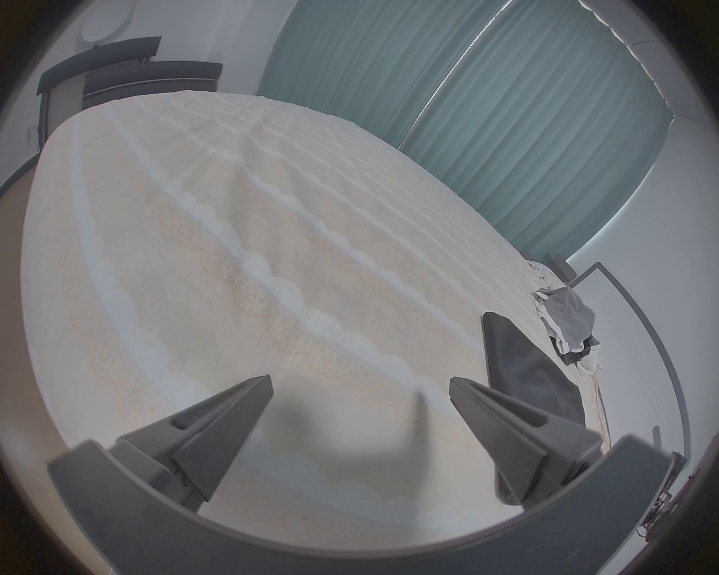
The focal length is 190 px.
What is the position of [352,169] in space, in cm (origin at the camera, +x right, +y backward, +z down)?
(-1.2, -31.7, -21.3)

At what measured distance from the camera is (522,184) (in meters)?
1.087

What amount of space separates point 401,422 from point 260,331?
0.094 meters

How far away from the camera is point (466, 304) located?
0.218 metres

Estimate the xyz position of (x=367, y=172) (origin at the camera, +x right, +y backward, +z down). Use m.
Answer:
(0.016, -0.346, -0.224)

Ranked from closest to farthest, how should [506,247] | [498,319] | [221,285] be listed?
1. [221,285]
2. [498,319]
3. [506,247]

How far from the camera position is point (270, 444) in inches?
2.52

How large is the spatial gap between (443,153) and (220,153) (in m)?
1.580

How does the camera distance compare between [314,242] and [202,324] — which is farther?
[314,242]

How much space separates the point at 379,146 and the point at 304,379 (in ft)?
3.027

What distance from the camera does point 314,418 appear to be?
0.080 meters

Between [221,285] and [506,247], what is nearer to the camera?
[221,285]

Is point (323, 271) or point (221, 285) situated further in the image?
point (323, 271)

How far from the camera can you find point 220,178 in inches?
5.60

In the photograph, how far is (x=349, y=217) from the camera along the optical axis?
0.671 feet

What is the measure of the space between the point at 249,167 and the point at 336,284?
0.549ft

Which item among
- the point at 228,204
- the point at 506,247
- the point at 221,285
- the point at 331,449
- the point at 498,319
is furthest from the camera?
the point at 506,247

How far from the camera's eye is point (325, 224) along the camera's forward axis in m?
0.175

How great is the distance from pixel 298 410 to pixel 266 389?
0.69 inches

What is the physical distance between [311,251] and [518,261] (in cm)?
104.1

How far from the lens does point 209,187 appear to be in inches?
5.10

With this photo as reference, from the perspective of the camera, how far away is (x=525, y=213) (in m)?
1.186

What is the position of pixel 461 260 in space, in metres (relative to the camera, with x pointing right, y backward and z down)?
(0.173, -0.302, -0.045)
